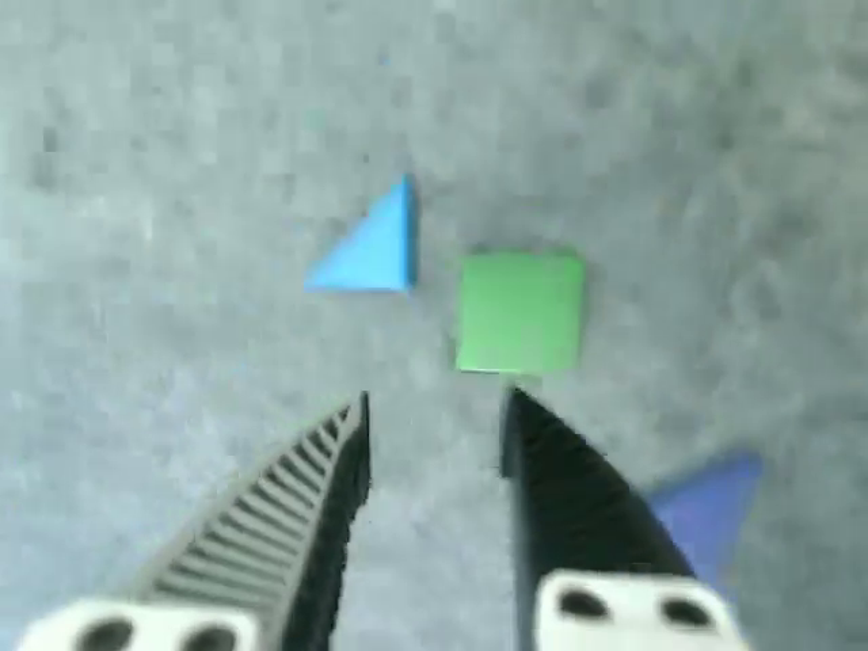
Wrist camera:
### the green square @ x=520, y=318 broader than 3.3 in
no

